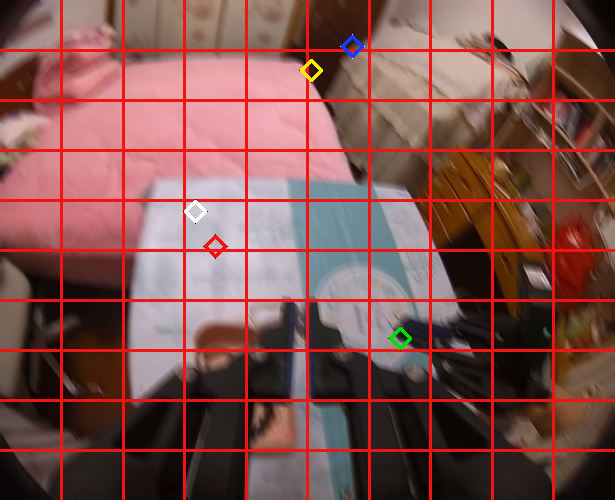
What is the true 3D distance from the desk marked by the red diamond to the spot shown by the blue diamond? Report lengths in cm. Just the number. 337.1
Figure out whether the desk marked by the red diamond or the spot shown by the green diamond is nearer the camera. spot shown by the green diamond
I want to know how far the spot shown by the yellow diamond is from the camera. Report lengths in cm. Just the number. 266.6
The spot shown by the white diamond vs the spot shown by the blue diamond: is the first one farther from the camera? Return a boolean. False
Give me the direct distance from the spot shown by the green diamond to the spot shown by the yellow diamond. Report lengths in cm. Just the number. 348.1
